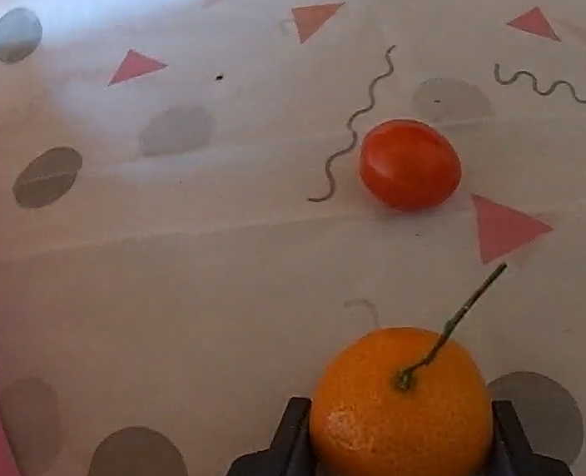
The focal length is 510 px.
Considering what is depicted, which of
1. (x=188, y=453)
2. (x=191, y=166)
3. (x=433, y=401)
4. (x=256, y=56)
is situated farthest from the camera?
(x=256, y=56)

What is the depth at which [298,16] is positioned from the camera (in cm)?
22.4

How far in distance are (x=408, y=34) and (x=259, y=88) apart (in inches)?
2.78

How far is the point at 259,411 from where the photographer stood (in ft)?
0.420

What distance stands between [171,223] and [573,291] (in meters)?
0.128

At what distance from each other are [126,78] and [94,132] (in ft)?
0.107

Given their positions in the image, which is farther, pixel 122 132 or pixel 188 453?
pixel 122 132

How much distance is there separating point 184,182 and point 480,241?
3.94 inches

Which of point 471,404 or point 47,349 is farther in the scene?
point 47,349

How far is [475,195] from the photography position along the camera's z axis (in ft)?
0.520

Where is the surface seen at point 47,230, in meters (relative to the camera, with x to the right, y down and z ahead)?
(-0.090, -0.004, 0.171)

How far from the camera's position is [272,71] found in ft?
0.665

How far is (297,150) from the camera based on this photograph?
17.7 cm

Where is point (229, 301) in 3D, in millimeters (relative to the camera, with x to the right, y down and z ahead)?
(-19, 18, 147)

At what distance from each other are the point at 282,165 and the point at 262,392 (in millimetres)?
78

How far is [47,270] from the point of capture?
0.161 meters

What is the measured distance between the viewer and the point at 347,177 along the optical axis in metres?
0.168

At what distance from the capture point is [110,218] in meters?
0.169

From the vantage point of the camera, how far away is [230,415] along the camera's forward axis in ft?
0.421

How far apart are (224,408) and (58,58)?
0.198m

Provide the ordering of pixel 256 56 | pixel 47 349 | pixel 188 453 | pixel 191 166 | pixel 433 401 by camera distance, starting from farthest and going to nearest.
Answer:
pixel 256 56 → pixel 191 166 → pixel 47 349 → pixel 188 453 → pixel 433 401

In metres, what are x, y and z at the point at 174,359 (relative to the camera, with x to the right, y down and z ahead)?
(-0.034, 0.033, 0.139)

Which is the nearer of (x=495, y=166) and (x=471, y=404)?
(x=471, y=404)
